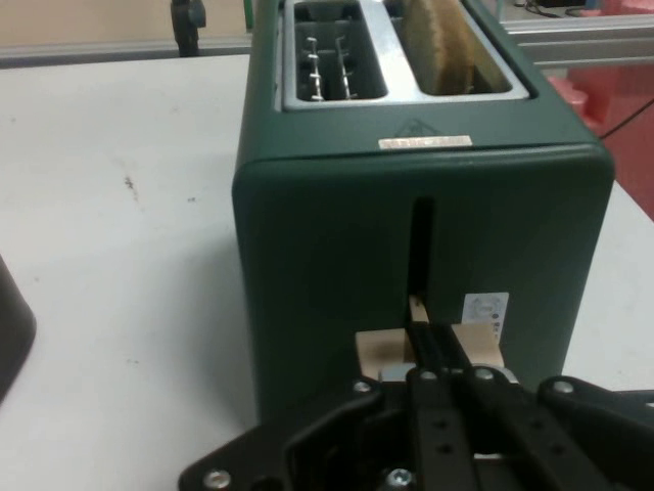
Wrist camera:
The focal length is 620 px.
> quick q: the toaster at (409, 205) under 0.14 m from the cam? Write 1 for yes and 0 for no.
0
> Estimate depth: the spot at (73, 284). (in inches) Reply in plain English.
From the viewpoint of this photo, the spot at (73, 284) is 16.3 in away.
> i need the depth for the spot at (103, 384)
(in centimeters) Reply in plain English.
The spot at (103, 384) sits 34.6 cm from the camera.
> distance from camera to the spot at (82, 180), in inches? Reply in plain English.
The distance between the lens and the spot at (82, 180) is 20.6 in.
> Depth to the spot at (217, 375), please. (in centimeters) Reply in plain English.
Measured from the camera, the spot at (217, 375) is 34.7 cm away.
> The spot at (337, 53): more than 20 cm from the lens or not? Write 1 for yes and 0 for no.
1
